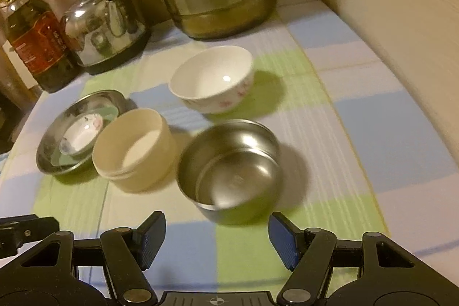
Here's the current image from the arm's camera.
estimated depth of the steel bowl near (x=229, y=170):
331 millimeters
estimated depth of the white bowl near (x=211, y=79):
415 millimeters
estimated depth of the cream bowl near (x=134, y=149):
417 millimeters
estimated depth of the checked tablecloth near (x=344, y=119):
323 millimeters
the steel bowl near (x=229, y=170) measured width:
118 millimeters
distance the checked tablecloth to the white bowl near (x=211, y=79):
209 millimeters
